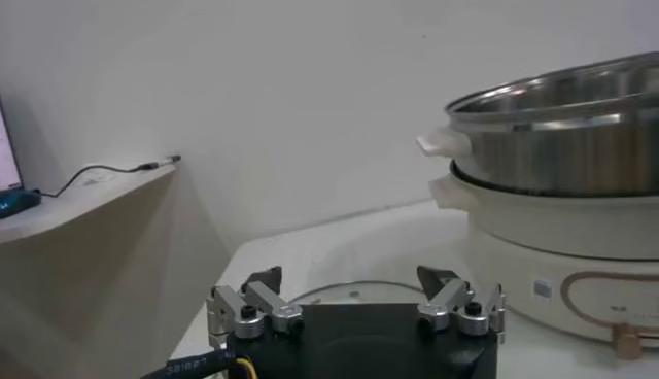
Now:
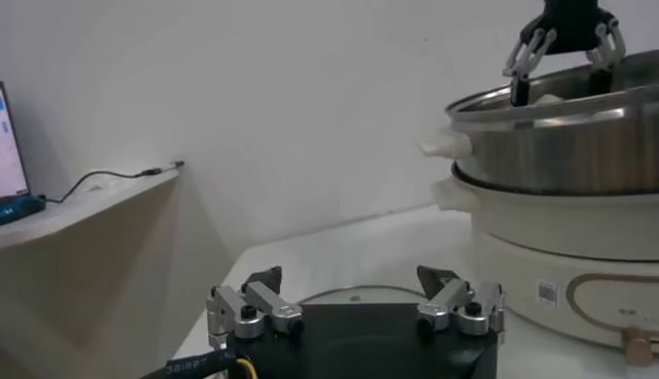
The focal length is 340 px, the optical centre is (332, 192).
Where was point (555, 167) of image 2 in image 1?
[553, 169]
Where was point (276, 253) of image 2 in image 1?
[273, 249]
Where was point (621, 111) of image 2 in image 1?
[617, 117]
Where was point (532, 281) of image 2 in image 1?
[528, 279]
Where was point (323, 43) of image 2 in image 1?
[322, 39]
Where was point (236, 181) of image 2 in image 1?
[233, 176]
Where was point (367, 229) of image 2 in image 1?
[364, 224]
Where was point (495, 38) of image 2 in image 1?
[493, 36]
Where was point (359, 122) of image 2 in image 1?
[357, 118]
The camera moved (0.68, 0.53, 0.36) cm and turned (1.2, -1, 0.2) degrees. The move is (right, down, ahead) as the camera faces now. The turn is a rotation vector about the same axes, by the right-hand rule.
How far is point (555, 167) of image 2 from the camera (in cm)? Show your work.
Same point in image 1: (553, 169)
Lens distortion: small
Without the rotation = (553, 169) rotated by (-1.2, 1, -0.2) degrees = (561, 175)
Disparity in y = 175 − 167 = 8 px, too small to triangulate
Estimated depth ≈ 25.2 cm
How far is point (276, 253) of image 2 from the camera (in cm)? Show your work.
Same point in image 1: (273, 249)
Lens distortion: small
Without the rotation = (273, 249) rotated by (-1.2, 1, -0.2) degrees = (279, 256)
Disparity in x = 279 − 276 = 3 px, too small to triangulate
Estimated depth ≈ 67.5 cm
